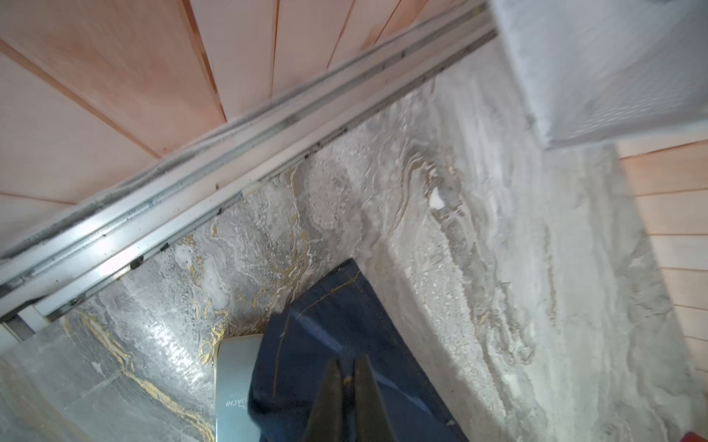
The depth of the spot at 204,239 is 19 centimetres.
The range from the camera to the spot at 95,154 is 16 centimetres.
The distance from the camera to the spot at 355,252 is 22 centimetres.
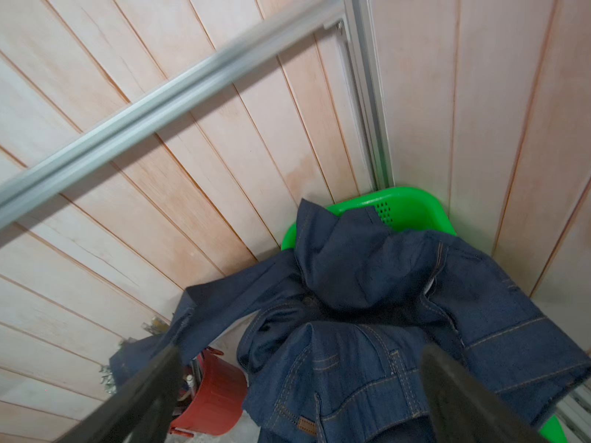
The depth of the spot at 551,302 is 29 centimetres.
The range from the camera to the spot at 542,150 is 22 centimetres.
The distance from the camera to the spot at 182,281 is 46 centimetres.
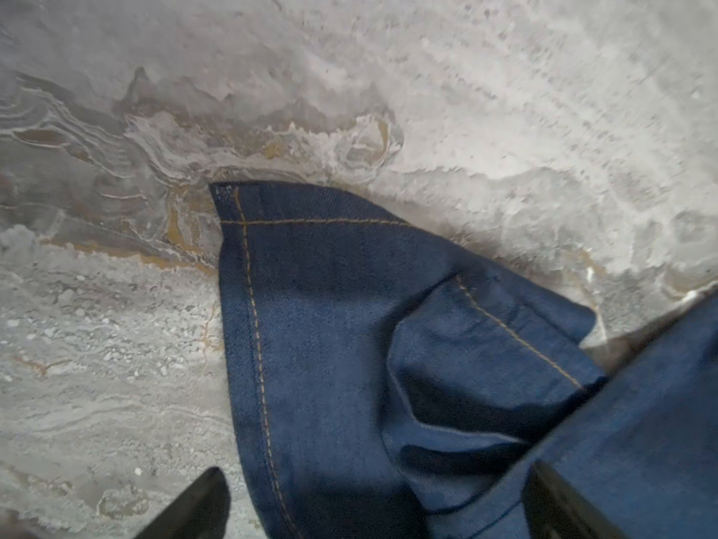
The depth of the spot at 15,15 is 13 centimetres.
The range from the camera to the spot at 415,116 is 14 centimetres.
The distance from the camera to the spot at 312,187 is 14 centimetres.
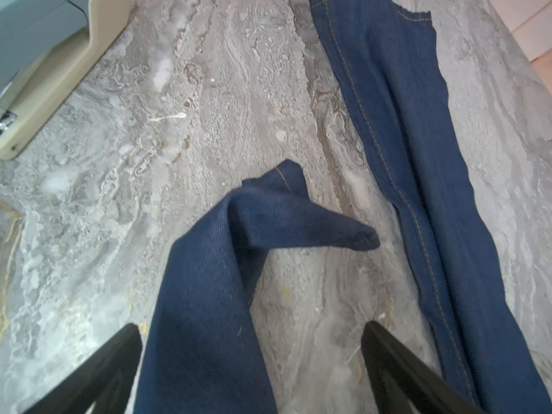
The depth of the spot at 526,56 is 33 centimetres.
The range from the camera to the spot at 17,150 is 14 centimetres.
The distance from the camera to the spot at 497,95 is 30 centimetres.
